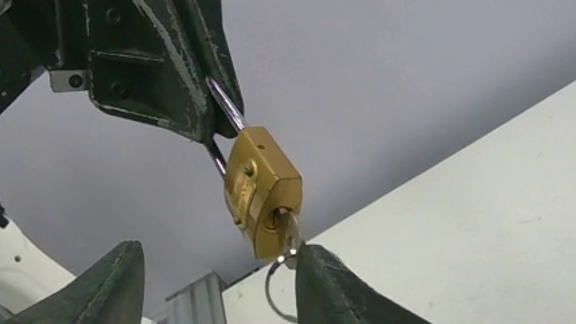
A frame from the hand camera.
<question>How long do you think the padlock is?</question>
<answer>3.8 centimeters, roughly.</answer>
